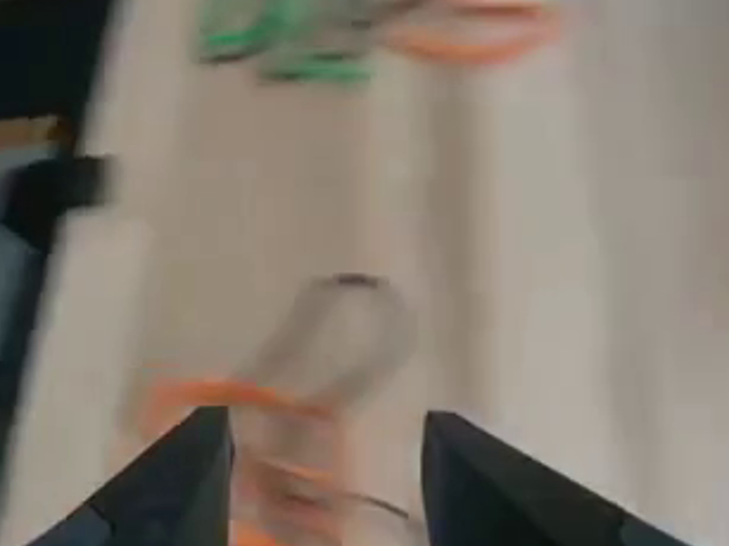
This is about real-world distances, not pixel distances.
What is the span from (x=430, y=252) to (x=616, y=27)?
4.91 inches

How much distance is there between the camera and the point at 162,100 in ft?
1.202

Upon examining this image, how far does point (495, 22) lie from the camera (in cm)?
34.6

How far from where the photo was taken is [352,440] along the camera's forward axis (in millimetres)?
265

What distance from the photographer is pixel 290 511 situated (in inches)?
10.08

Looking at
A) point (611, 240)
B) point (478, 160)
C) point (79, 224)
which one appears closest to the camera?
point (611, 240)

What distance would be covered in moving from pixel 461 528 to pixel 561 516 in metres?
0.018

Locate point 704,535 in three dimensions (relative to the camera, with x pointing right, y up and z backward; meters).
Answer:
(0.096, -0.076, -0.233)

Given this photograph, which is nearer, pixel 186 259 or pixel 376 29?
pixel 186 259

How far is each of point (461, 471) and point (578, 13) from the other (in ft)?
0.957

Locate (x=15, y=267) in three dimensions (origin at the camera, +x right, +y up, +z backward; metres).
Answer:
(-0.160, 0.003, -0.336)

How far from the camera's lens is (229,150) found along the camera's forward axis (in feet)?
1.122

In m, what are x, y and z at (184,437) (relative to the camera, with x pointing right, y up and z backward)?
(-0.022, -0.020, -0.090)

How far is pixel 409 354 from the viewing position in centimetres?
27.8

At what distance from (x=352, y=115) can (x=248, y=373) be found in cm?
12.4

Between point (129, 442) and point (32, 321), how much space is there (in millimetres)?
79

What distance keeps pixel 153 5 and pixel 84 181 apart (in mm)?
116

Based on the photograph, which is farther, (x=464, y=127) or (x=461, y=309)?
(x=464, y=127)

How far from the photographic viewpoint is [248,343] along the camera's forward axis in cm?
29.2

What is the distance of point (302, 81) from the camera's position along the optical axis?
1.158 ft

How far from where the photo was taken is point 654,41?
32.4 centimetres

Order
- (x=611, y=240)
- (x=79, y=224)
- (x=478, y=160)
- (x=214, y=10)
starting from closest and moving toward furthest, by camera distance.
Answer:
(x=611, y=240), (x=478, y=160), (x=79, y=224), (x=214, y=10)
